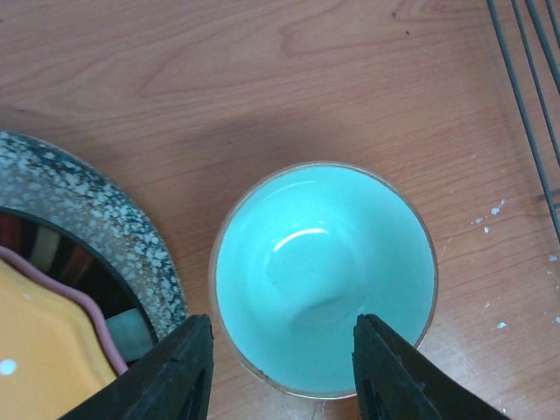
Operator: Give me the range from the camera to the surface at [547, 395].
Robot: That's 9.9 in.
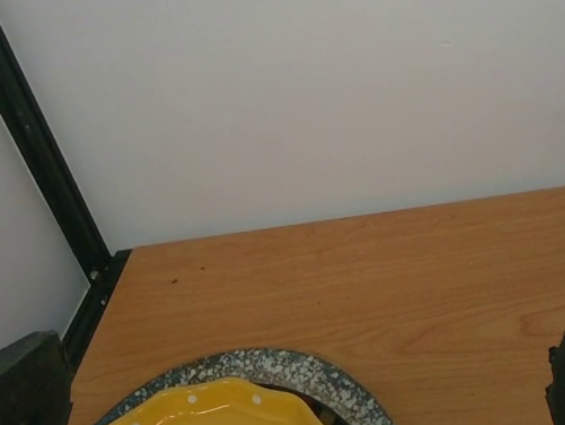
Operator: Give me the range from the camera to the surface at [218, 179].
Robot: That's 24.6 in.
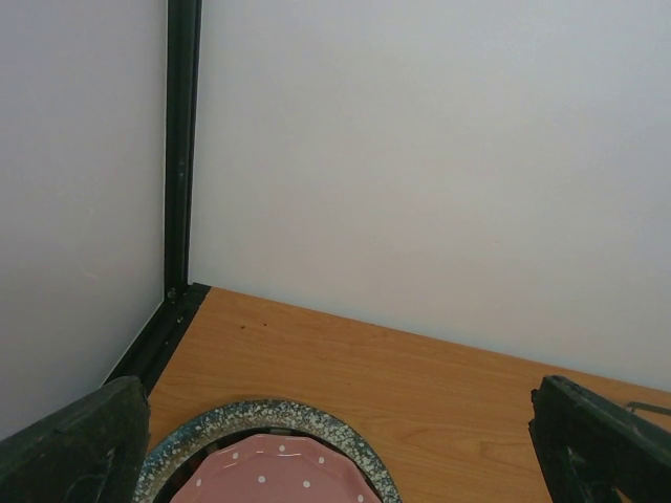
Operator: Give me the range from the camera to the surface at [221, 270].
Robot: That's 26.6 in.
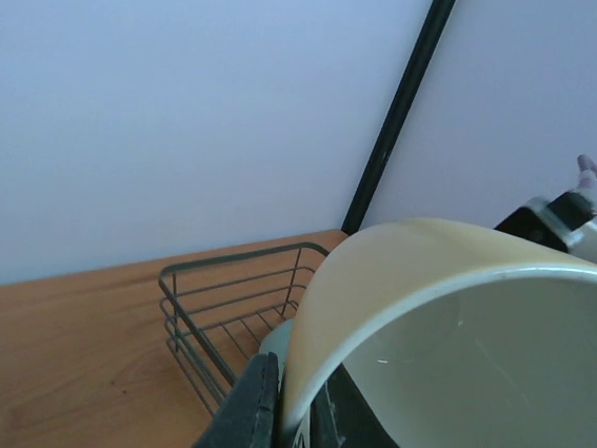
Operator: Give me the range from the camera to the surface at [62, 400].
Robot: That's 15.4 in.
